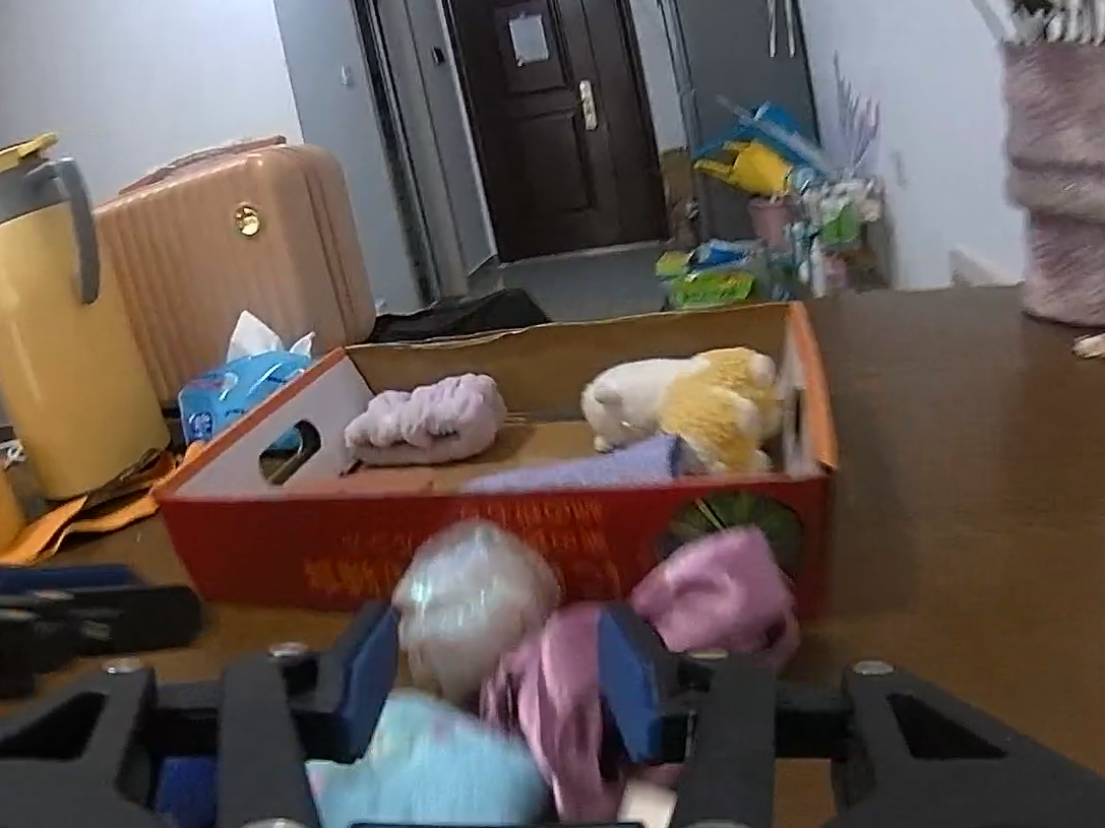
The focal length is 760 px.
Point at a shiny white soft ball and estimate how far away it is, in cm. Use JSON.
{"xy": [478, 602], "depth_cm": 26.6}
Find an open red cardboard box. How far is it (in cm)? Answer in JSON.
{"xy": [260, 548], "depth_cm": 35.6}
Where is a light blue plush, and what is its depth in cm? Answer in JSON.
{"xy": [425, 773], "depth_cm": 21.2}
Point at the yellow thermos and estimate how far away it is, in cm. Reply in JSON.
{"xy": [51, 338], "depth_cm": 54.5}
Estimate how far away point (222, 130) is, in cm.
272.0
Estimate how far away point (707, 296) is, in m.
2.77
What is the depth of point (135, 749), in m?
0.07
